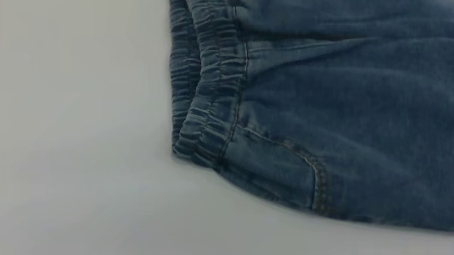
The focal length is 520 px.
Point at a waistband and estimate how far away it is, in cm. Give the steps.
Position in the image: (207, 64)
Edges: (171, 75), (244, 75)
Apparent span = 244 - 171 = 73 px
Real span ~ 7.0 cm
Distance from the camera = focal length * real span / apparent span = 520 * 7.0 / 73 = 49.9 cm
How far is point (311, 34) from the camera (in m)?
0.49
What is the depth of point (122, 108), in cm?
49.0
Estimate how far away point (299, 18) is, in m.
0.50
